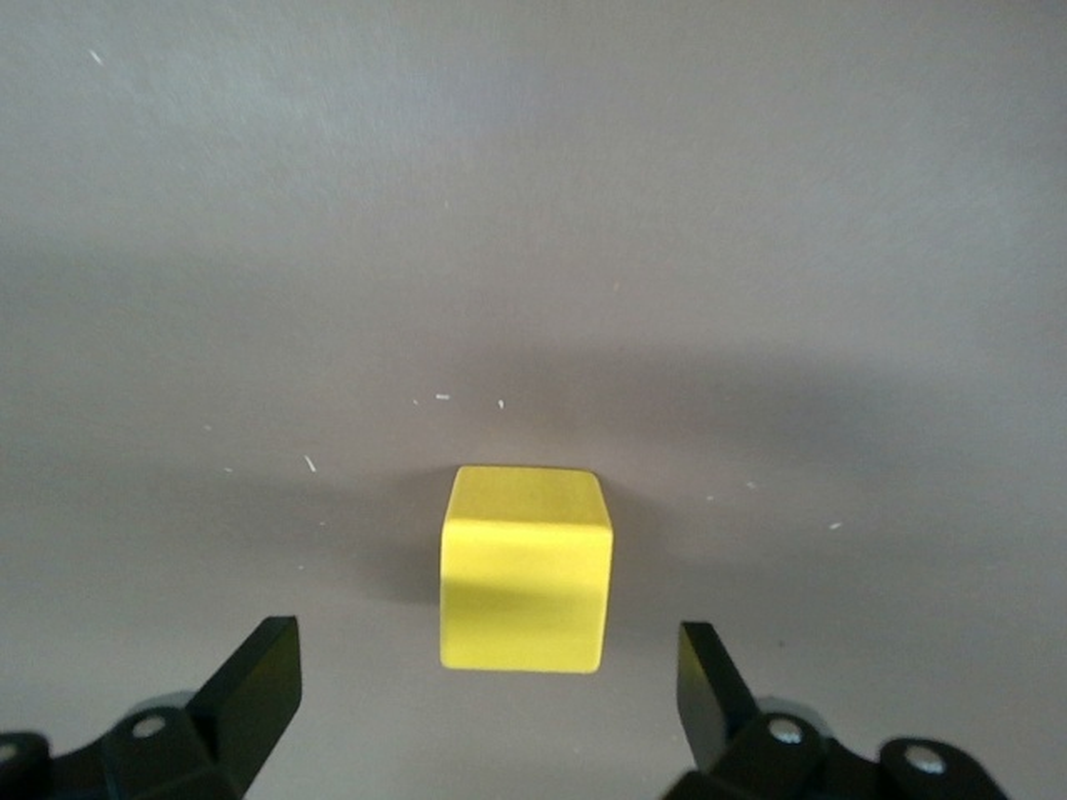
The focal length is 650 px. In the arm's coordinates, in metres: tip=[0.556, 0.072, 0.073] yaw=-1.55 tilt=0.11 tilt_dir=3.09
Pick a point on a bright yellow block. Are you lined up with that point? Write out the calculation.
Bright yellow block: at (527, 529)
Going straight down, the gripper lands at: (500, 581)
Gap right in the image: about 0.007 m
Gap up in the image: about 0.015 m
Image right, in the arm's axes = (cos(yaw), sin(yaw)) = (cos(-1.55), sin(-1.55)) = (0.021, -1.000)
Image up, in the arm's axes = (-sin(yaw), cos(yaw)) = (1.000, 0.021)
Move = gap right * image right + gap up * image up = 0.007 * (0.021, -1.000) + 0.015 * (1.000, 0.021) = (0.015, -0.007) m
New position = tip + move = (0.556, 0.072) + (0.015, -0.007) = (0.571, 0.065) m
Distance to move = sqrt(0.015^2 + (-0.007)^2) = 0.017 m
Lined up (within 0.02 m)? 0.017 < 0.02, so yes
